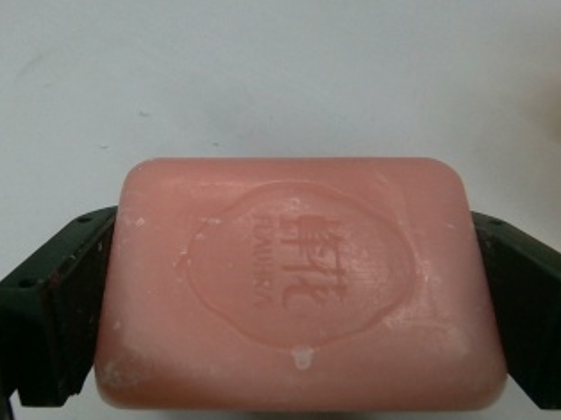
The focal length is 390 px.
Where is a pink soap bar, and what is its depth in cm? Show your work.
Pixel: (297, 301)
Endpoints: (108, 285), (485, 285)
Size in the image = 485 - 108 = 377 px
Actual size ≈ 7.3 cm
Depth = focal length × actual size / size in the image = 390 × 7.3 / 377 = 7.6 cm
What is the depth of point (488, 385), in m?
0.068
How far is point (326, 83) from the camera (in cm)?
16.8
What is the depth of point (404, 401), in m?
0.067
